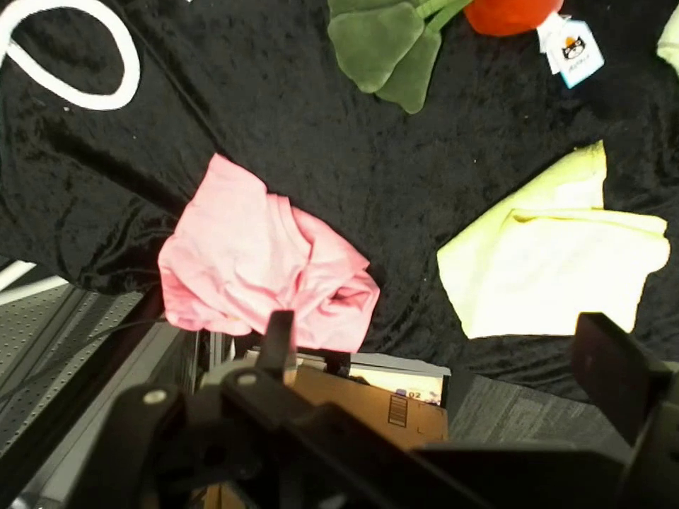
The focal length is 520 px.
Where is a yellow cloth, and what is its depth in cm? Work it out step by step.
Pixel: (556, 276)
Opposite edges: (466, 335), (639, 214)
Apparent span = sqrt((639 - 466)^2 + (335 - 214)^2) = 211 px
Actual span: about 20.1 cm
Depth = focal length * actual span / apparent span = 520 * 20.1 / 211 = 49.5 cm
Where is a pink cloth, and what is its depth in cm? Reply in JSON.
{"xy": [254, 247], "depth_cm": 54.0}
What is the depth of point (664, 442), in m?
0.09
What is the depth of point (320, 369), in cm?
110.1
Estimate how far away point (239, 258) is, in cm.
54.6
